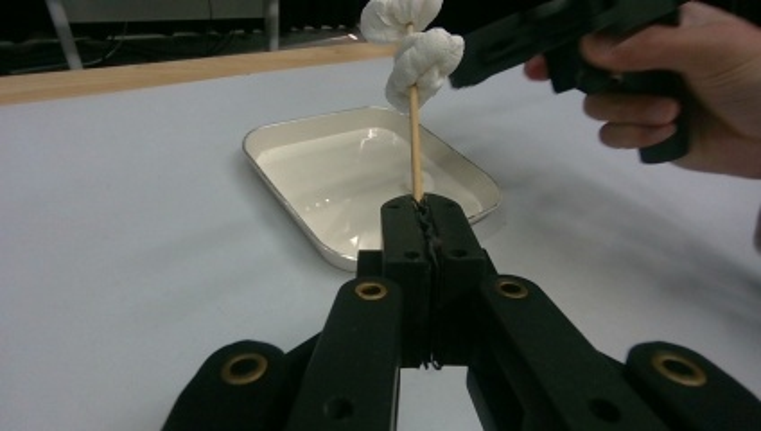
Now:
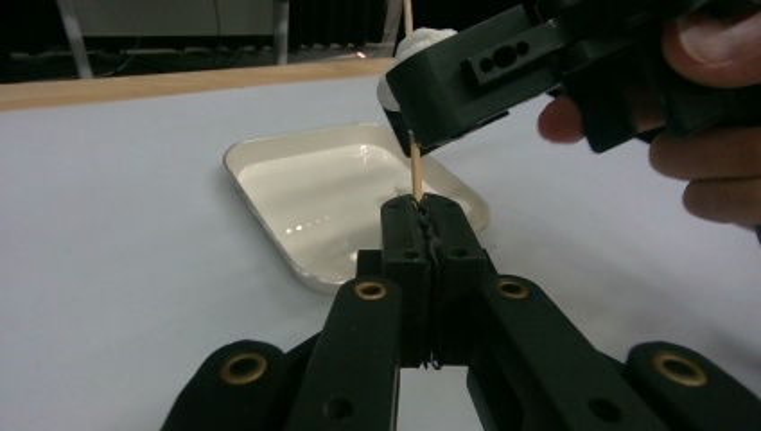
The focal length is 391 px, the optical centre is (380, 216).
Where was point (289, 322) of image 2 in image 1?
[321, 296]
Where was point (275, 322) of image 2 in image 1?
[308, 297]
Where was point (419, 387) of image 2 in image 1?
hidden
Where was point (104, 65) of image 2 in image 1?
[92, 52]
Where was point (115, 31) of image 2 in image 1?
[102, 17]
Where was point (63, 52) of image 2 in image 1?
[48, 40]
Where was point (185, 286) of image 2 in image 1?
[221, 266]
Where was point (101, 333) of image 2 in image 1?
[149, 310]
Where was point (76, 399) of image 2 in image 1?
[136, 370]
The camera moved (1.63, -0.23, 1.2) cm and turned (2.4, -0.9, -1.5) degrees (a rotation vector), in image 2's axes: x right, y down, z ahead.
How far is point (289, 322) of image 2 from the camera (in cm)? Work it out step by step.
Same point in image 1: (321, 296)
Lens distortion: small
With the camera's turn undone = (321, 296) rotated by (-2.4, 0.9, 1.5) degrees = (324, 312)
Parallax in x = 324 - 289 = 35 px
Pixels from centre = 324 - 380 = -56 px
Depth = (focal length * move right - pixels from centre * move ahead) / parallax = (391 * 1.63 - (-56) * 1.2) / 35 = (637.33 - (-67.2)) / 35 = 704.53 / 35 = 20.1 cm
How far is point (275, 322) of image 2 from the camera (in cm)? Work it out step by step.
Same point in image 1: (308, 297)
Lens distortion: small
With the camera's turn undone = (308, 297) rotated by (-2.4, 0.9, 1.5) degrees = (311, 312)
Parallax in x = 311 - 275 = 36 px
Pixels from centre = 311 - 380 = -69 px
Depth = (focal length * move right - pixels from centre * move ahead) / parallax = (391 * 1.63 - (-69) * 1.2) / 36 = (637.33 - (-82.8)) / 36 = 720.13 / 36 = 20.0 cm
